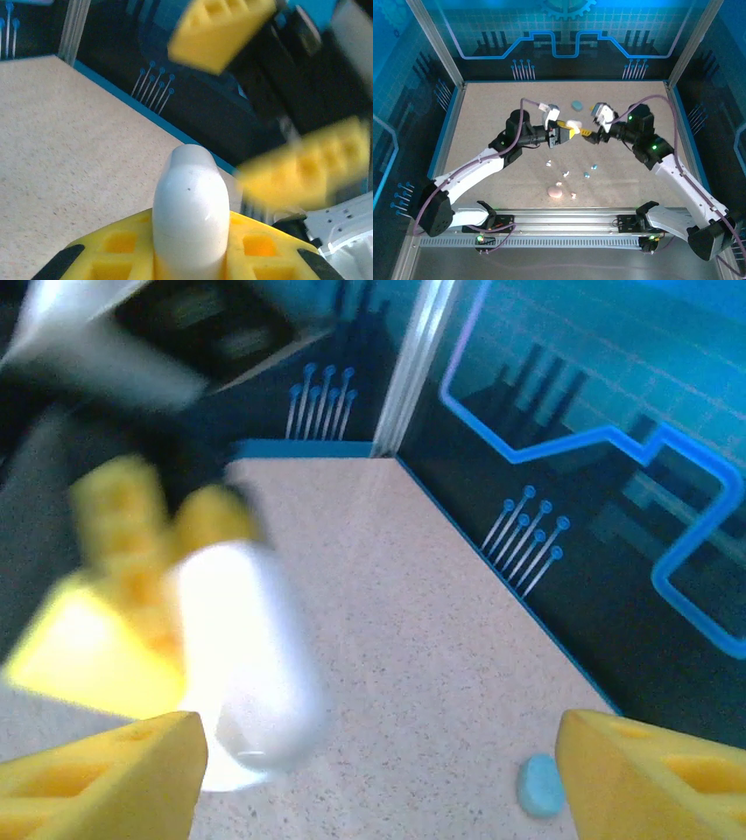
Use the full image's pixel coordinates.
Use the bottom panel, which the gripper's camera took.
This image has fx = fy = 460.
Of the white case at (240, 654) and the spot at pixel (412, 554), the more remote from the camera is the spot at pixel (412, 554).
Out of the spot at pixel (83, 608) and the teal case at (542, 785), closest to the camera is the spot at pixel (83, 608).
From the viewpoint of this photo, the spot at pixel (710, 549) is 48.6 centimetres away.
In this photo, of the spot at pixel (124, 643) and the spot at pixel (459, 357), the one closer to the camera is the spot at pixel (124, 643).
